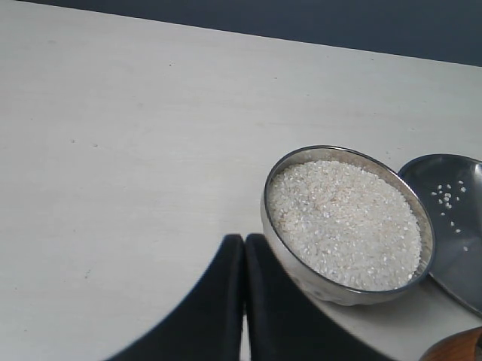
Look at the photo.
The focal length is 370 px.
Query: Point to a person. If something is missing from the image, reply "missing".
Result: missing
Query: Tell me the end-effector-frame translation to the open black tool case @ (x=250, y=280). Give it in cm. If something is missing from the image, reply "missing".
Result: missing
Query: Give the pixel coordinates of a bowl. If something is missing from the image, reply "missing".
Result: (x=301, y=263)
